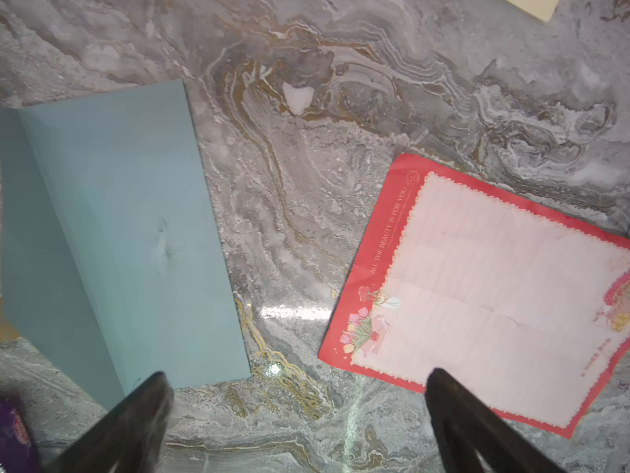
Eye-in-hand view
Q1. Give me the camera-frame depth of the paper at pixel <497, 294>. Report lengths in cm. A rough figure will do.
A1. 23

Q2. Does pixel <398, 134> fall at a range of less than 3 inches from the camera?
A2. no

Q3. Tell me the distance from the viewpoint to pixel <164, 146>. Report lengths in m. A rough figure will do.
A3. 0.18

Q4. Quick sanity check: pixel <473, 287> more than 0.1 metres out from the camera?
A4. yes

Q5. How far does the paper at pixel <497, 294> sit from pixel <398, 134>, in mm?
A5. 147

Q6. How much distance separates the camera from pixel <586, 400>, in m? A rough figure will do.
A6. 0.26

